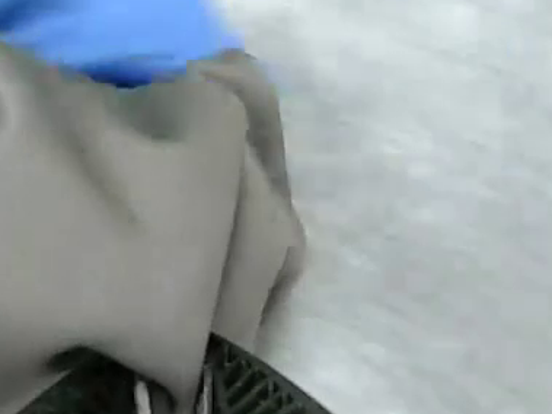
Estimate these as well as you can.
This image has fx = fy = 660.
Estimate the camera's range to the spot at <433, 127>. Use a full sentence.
The spot at <433, 127> is at a depth of 23.1 cm.
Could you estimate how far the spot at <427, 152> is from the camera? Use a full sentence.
In camera coordinates, the spot at <427, 152> has a depth of 22.9 cm.
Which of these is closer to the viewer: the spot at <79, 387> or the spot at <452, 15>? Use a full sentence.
Weighing the spot at <79, 387> against the spot at <452, 15> for camera distance, the nearer is the spot at <79, 387>.
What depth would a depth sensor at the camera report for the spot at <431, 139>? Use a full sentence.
The camera sees the spot at <431, 139> at a depth of 23.0 cm.
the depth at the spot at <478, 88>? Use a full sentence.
The distance between the lens and the spot at <478, 88> is 23.4 cm.
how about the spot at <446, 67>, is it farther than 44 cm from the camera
no
